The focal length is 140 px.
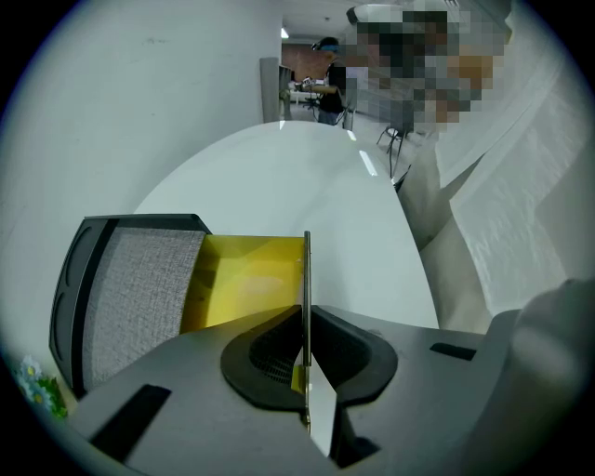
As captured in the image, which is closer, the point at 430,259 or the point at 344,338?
the point at 344,338

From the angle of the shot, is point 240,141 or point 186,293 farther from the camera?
point 240,141

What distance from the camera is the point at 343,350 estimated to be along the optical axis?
0.07 metres

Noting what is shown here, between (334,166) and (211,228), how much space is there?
245mm

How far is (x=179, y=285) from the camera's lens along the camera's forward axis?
7.3 cm

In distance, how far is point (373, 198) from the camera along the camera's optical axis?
0.21 meters

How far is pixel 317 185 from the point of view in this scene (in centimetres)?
22.5

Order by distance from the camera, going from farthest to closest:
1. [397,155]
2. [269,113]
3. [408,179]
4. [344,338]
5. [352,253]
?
1. [397,155]
2. [269,113]
3. [408,179]
4. [352,253]
5. [344,338]

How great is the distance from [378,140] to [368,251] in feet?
11.85

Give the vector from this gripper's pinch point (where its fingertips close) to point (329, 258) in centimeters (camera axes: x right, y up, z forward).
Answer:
(2.5, 2.9, 4.8)

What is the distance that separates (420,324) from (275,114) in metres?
1.38

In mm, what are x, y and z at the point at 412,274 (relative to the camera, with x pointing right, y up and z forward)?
(141, -47, 147)

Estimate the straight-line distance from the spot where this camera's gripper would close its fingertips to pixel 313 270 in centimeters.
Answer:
4.4

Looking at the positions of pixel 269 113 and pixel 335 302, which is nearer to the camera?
pixel 335 302

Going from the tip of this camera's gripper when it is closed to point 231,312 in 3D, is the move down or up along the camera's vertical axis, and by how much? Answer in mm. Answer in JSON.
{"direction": "down", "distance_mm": 22}

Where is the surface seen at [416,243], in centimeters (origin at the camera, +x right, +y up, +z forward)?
(29.1, -1.4, 29.2)

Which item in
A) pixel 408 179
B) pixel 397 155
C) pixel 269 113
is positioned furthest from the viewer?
pixel 397 155

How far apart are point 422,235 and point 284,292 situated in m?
0.34

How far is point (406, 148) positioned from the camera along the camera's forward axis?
2419 mm

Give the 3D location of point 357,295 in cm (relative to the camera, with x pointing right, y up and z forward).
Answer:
(6.0, -6.1, 13.6)

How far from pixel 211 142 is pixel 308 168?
45.0 centimetres

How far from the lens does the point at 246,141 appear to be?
0.32 m

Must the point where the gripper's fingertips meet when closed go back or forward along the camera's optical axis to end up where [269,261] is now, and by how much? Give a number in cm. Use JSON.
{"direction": "forward", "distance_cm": 3.0}

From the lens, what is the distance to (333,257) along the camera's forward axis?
15.9 cm

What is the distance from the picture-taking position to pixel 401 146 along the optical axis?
7.451 feet

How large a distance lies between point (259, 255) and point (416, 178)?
37.8 centimetres

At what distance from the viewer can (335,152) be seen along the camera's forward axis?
298mm
